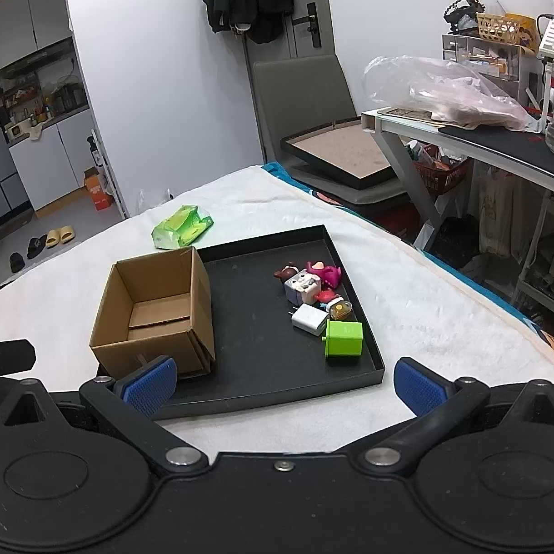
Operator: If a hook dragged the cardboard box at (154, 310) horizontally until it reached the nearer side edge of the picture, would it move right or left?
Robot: left
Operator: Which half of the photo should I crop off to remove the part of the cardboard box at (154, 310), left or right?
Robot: left
